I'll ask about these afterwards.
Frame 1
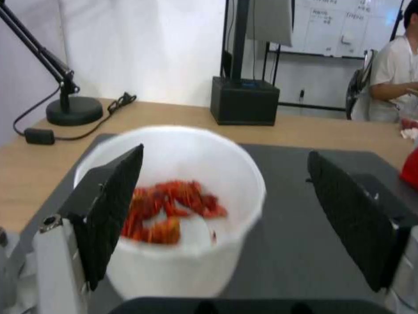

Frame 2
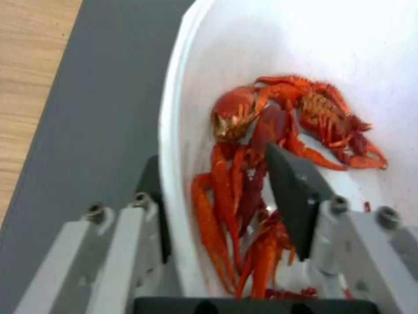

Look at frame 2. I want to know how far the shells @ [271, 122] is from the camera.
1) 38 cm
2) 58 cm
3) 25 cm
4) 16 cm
4)
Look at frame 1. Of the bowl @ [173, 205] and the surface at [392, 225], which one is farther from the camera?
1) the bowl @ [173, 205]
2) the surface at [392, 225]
1)
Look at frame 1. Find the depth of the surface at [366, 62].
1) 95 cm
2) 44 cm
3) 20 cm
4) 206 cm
4)
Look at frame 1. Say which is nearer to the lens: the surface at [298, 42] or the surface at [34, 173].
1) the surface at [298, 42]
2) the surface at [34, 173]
2)
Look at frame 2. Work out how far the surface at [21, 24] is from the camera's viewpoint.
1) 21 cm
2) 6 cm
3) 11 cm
1)
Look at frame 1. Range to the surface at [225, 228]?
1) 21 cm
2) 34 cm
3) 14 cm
2)
